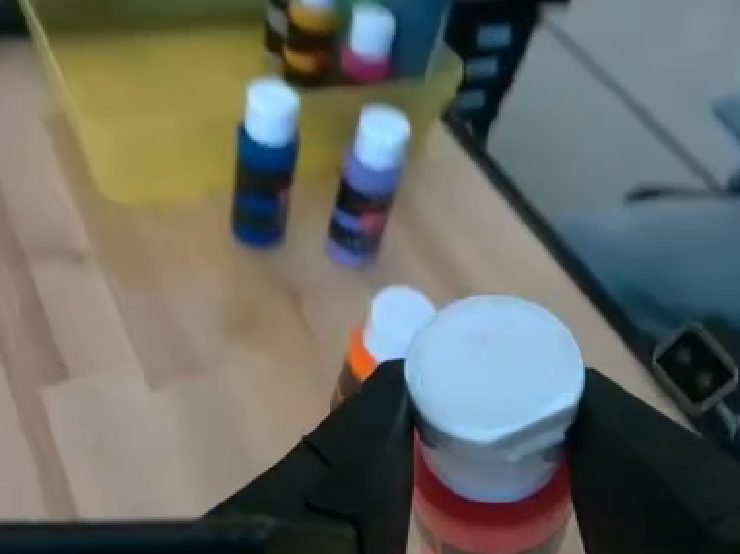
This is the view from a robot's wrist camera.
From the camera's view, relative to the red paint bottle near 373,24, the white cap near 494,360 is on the right.
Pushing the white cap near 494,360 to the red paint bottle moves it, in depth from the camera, farther
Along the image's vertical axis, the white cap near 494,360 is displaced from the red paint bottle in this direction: down.
